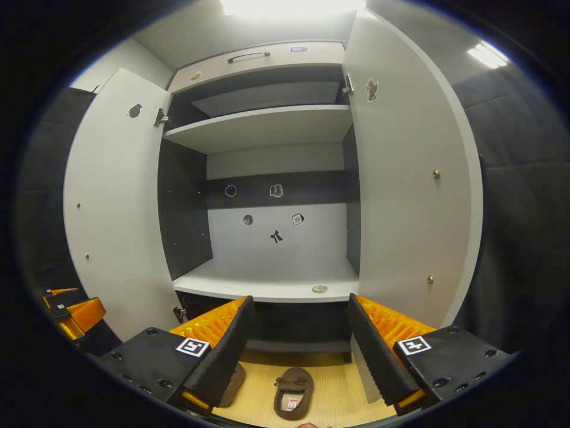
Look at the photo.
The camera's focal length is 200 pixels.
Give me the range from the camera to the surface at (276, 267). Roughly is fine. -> about 54cm
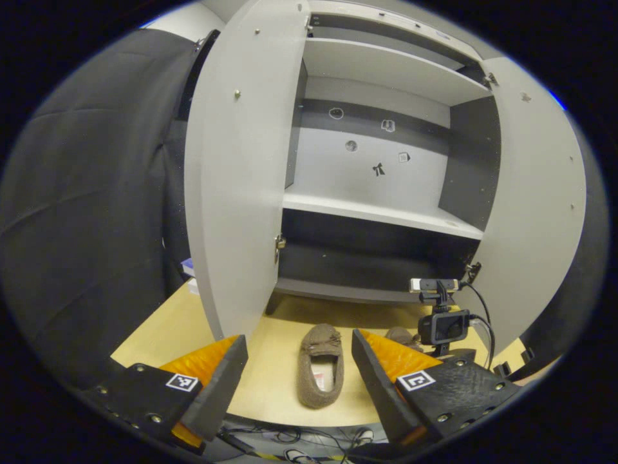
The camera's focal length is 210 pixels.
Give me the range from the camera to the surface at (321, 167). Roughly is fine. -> about 55cm
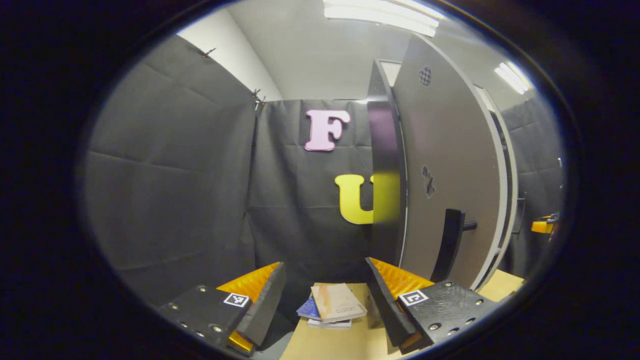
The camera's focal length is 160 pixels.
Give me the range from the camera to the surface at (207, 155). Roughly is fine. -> about 58cm
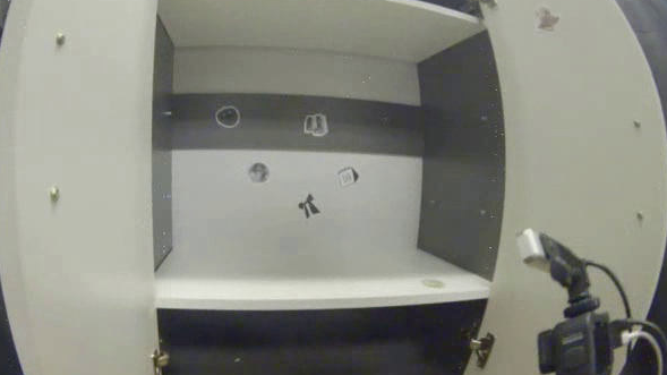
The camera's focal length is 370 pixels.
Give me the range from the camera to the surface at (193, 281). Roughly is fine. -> about 40cm
